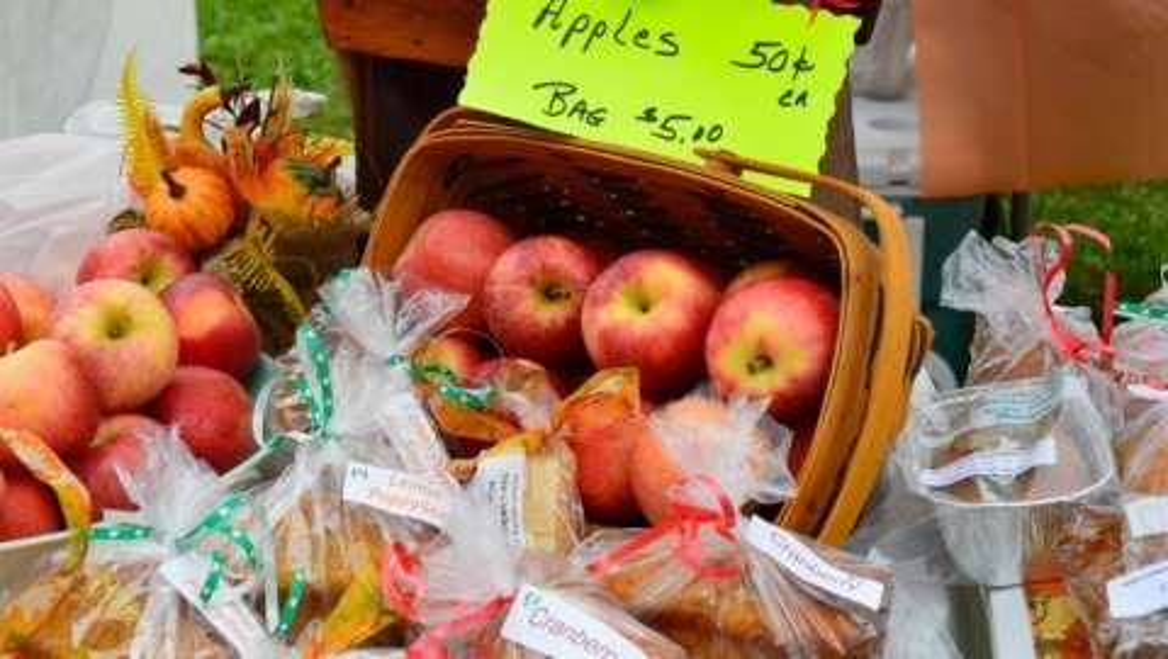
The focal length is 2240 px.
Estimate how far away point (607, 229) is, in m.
1.35
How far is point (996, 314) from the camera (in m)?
1.35
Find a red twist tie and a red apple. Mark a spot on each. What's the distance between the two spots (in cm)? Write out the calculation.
Red twist tie: pixel (684, 533), depth ≈ 109.7 cm
Red apple: pixel (650, 319), depth ≈ 123.9 cm
Gap in the image plane ≈ 10.6 cm
Depth gap = 123.9 - 109.7 = 14.2 cm
Total distance = sqrt(gap in the image plane^2 + depth gap^2) = sqrt(10.6^2 + 14.2^2) = 17.7 cm
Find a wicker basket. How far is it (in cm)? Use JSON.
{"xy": [711, 237], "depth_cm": 129.6}
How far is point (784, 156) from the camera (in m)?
1.27
